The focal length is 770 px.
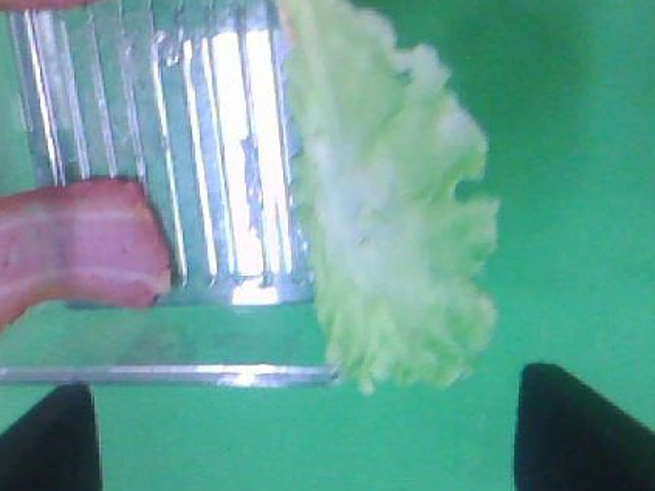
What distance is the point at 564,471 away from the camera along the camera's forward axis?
10.3 centimetres

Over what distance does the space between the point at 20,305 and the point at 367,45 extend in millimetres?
171

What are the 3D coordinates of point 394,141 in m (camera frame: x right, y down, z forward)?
(0.015, -0.023, 0.174)

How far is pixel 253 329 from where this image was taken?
28.6 centimetres

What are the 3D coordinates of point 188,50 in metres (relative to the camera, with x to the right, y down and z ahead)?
(-0.048, -0.067, 0.262)

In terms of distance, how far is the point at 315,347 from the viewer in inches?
10.18

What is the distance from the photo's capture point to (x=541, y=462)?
4.38 inches

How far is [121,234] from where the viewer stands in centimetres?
28.1

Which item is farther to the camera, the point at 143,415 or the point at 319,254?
the point at 143,415

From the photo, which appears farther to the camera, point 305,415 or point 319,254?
point 305,415

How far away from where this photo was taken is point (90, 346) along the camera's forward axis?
30.1cm

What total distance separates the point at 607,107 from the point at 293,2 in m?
0.116

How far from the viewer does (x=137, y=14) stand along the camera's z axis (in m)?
0.261

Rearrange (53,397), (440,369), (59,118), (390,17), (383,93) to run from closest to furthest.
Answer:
1. (53,397)
2. (383,93)
3. (440,369)
4. (390,17)
5. (59,118)

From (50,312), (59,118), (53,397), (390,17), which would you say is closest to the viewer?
(53,397)

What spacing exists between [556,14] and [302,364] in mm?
133

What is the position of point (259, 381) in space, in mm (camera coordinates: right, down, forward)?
(-21, 43, 242)

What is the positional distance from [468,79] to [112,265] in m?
0.143

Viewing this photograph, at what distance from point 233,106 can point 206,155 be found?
2.0 centimetres

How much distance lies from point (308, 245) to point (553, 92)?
91mm

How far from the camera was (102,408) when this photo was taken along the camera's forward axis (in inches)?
12.16

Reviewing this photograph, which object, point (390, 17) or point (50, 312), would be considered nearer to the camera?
point (390, 17)

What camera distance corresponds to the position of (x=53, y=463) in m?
0.098
